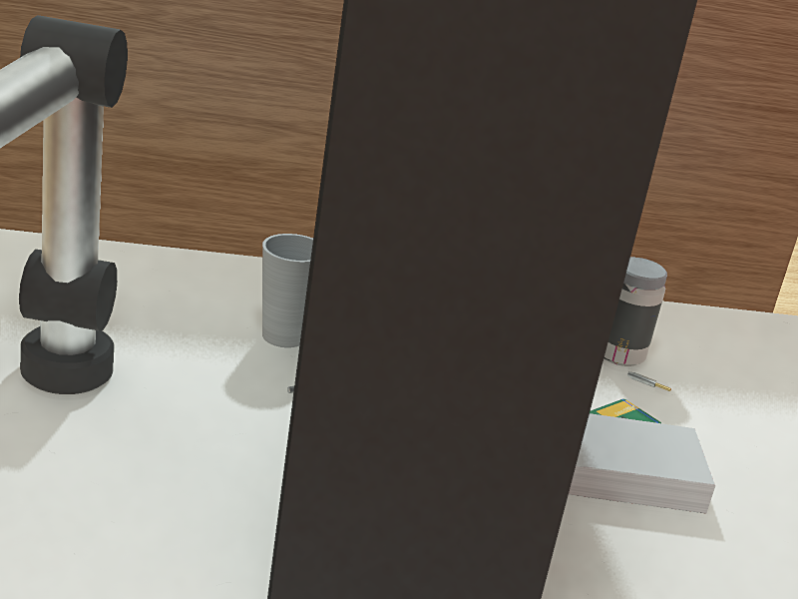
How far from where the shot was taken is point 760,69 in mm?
1671

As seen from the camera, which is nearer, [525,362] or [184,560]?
[525,362]

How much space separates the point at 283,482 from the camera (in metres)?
0.851

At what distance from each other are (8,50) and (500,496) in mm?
1077

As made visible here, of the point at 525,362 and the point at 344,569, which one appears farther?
the point at 344,569

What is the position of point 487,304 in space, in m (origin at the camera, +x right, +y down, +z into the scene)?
(0.056, 0.004, 0.765)

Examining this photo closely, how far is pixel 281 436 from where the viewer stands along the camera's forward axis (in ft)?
3.728

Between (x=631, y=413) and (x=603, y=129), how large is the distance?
2.028ft

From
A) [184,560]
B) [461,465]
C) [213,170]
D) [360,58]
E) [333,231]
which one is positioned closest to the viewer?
[360,58]

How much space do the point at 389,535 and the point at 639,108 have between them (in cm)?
35.1

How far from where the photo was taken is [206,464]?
3.541 ft

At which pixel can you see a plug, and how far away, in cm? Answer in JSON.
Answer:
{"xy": [646, 380], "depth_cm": 132.9}

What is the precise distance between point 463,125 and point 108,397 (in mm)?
575

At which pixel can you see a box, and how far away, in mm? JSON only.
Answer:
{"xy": [642, 464], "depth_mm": 1125}

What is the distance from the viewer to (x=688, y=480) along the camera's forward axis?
1.112 metres

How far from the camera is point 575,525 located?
108.1cm

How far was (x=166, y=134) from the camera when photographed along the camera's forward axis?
166.4cm

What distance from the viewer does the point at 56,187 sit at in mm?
1064

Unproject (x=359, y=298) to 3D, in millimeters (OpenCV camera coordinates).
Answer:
(-25, -1, 771)
